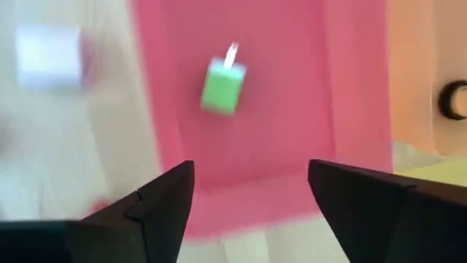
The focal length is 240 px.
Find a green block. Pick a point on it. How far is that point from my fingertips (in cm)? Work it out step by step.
Where the fingertips would meet: pixel (256, 172), depth ~ 10.9 cm
Green block: pixel (222, 88), depth ~ 20.2 cm
Forward = object depth - fingertip depth = 20.2 - 10.9 = 9.3 cm
Right of the fingertips ~ -2.0 cm
Down from the fingertips ~ -5.6 cm
Straight-line distance = sqrt(forward**2 + right**2 + down**2) = sqrt(9.3**2 + (-2.0)**2 + (-5.6)**2) = 11.0 cm
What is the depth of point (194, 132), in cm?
23.6
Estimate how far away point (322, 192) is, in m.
0.09
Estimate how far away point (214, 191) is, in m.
0.25
